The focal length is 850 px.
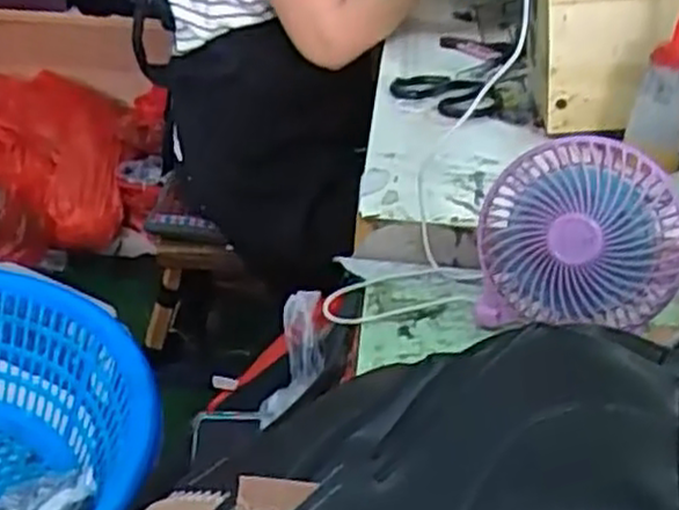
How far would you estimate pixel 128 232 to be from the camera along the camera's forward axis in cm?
191.4

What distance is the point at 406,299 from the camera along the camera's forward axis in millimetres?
608

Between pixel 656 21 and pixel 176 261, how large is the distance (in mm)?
731

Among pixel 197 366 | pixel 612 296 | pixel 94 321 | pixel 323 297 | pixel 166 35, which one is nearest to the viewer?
pixel 612 296

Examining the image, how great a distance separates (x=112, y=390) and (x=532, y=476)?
547mm

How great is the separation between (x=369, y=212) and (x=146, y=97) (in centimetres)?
129.7

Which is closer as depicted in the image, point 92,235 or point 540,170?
point 540,170

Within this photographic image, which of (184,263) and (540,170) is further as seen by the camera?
(184,263)

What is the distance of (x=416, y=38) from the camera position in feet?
3.73

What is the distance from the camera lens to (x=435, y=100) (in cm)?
90.7

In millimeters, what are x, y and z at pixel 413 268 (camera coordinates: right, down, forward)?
(56, 10, 646)

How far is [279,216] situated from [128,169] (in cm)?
83.7

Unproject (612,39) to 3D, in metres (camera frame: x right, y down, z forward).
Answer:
(0.251, -0.198, 0.773)

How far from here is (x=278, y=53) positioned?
106.1 cm

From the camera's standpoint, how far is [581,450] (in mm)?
344

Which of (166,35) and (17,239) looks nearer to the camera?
(166,35)

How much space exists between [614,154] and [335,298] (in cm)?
21.4

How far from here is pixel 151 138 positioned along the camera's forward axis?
1.94 meters

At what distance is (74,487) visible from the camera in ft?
2.41

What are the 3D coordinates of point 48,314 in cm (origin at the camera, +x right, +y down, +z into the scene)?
(-29.4, 6.0, 85.6)

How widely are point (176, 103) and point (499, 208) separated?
716 millimetres

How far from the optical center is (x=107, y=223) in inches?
73.84

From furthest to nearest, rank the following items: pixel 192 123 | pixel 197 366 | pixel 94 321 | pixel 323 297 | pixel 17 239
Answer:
pixel 17 239, pixel 197 366, pixel 192 123, pixel 94 321, pixel 323 297
